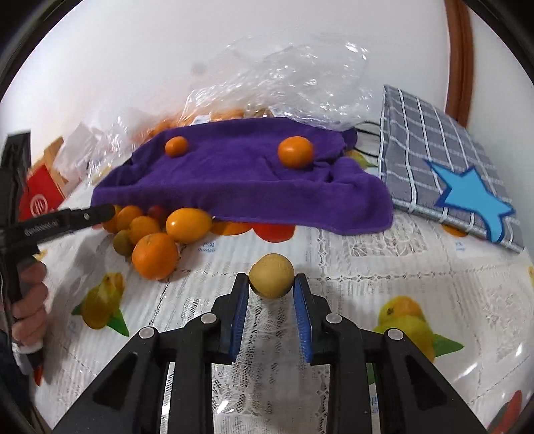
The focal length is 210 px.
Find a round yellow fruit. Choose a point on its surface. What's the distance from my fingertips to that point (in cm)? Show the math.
Where the fingertips would meet: at (272, 284), depth ~ 12.9 cm
Round yellow fruit: at (271, 276), depth ~ 10.9 cm
Forward = object depth - fingertip depth = 10.9 - 12.9 = -2.0 cm
Right of the fingertips ~ -0.1 cm
Down from the fingertips ~ -1.0 cm
Total distance = sqrt(forward**2 + right**2 + down**2) = sqrt((-2.0)**2 + (-0.1)**2 + (-1.0)**2) = 2.2 cm
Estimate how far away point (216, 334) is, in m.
0.072
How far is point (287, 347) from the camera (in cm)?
11.1
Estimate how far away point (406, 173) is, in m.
0.199
